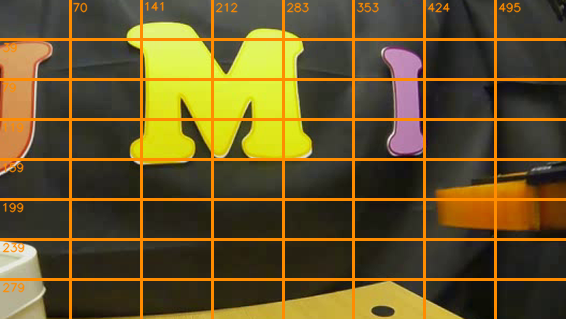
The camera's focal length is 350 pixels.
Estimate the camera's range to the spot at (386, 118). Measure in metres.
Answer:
about 0.755 metres
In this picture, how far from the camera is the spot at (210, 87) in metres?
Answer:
about 0.581 metres
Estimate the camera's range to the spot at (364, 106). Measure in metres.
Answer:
about 0.729 metres
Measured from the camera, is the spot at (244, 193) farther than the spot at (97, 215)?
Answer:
yes
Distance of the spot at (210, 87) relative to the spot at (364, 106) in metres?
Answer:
about 0.335 metres
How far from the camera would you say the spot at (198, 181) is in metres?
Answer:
about 0.567 metres
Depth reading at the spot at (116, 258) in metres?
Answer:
about 0.514 metres
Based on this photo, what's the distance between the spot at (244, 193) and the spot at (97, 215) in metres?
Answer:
about 0.261 metres
